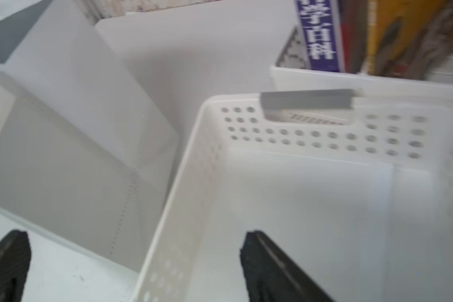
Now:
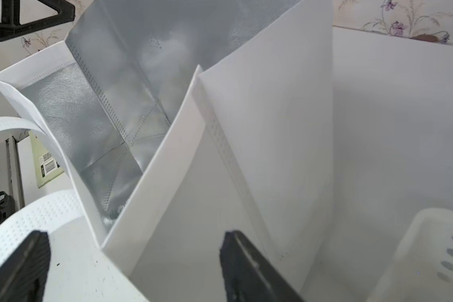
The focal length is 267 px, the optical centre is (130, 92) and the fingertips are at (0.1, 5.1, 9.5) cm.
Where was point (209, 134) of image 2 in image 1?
[23, 102]
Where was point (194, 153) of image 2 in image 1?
[9, 112]
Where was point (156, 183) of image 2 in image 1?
out of view
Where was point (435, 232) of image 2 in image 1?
[213, 111]
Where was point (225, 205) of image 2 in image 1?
[67, 147]
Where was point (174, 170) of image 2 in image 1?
out of view
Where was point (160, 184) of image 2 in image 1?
out of view
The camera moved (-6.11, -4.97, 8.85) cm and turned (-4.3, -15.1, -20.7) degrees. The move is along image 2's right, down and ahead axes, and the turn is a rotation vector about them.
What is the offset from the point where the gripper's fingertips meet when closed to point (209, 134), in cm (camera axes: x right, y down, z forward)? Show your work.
In image 1: (23, 102)
Lens distortion: small
With the camera's turn undone = (23, 102) rotated by (4.3, 15.1, 20.7) degrees = (103, 58)
Shift in x = 103 - 209 = -106 px
Pixels from centre = 103 - 130 = -27 px
Depth = (focal length · move right - pixels from centre · move ahead) / shift = (267 · (-6.11) - (-27) · 8.85) / (-106) = (-1631.37 - (-238.95)) / (-106) = -1392.42 / (-106) = 13.1 cm
Right of the camera = (x - centre x) · depth / focal length = (209 - 130) · 13.1 / 267 = 3.9 cm
Down from the camera = (y - centre y) · depth / focal length = (134 - 92) · 13.1 / 267 = 2.1 cm
Offset = (right, down, depth) - fingertips = (3.9, 2.1, 13.1) - (0.1, 5.1, 9.5) = (3.8, -3.0, 3.6) cm
Between the fingers? no
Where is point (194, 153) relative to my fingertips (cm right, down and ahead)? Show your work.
In image 1: (9, 112)
Lens distortion: small
With the camera's turn undone = (9, 112) rotated by (4.3, 15.1, 20.7) degrees = (89, 63)
Shift in x = 89 - 194 = -105 px
Pixels from centre = 89 - 130 = -41 px
Depth = (focal length · move right - pixels from centre · move ahead) / shift = (267 · (-6.11) - (-41) · 8.85) / (-105) = (-1631.37 - (-362.85)) / (-105) = -1268.52 / (-105) = 12.1 cm
Right of the camera ≈ 2.9 cm
Down from the camera ≈ 2.6 cm
Offset = (right, down, depth) - fingertips = (2.9, 2.6, 12.1) - (0.1, 5.1, 9.5) = (2.8, -2.5, 2.6) cm
Between the fingers? no
